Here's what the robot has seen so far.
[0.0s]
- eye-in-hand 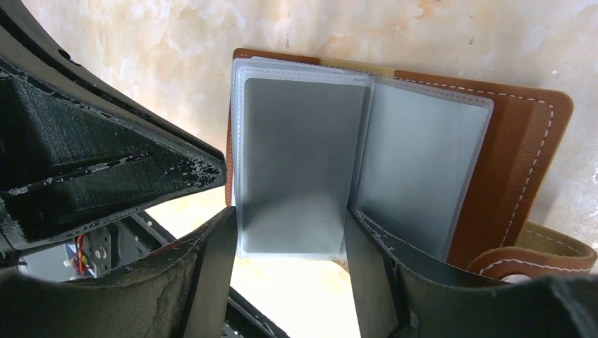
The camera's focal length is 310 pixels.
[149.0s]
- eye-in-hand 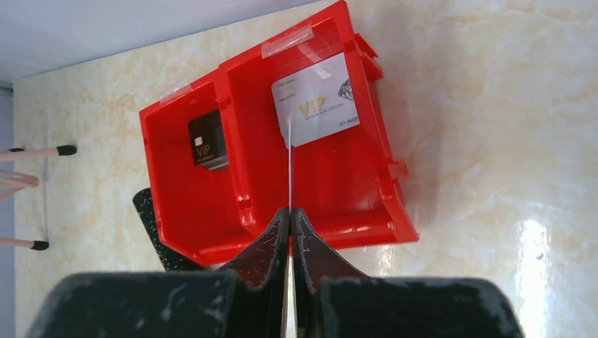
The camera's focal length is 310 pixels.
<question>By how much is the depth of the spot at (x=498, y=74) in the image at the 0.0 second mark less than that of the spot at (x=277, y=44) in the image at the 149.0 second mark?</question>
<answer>121 mm</answer>
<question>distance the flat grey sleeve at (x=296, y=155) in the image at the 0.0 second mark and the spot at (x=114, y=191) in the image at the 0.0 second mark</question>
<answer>79 mm</answer>
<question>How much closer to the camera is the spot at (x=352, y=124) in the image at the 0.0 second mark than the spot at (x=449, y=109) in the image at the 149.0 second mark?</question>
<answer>115 mm</answer>
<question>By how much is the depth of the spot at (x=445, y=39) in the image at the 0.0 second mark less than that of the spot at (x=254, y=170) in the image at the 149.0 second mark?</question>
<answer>142 mm</answer>
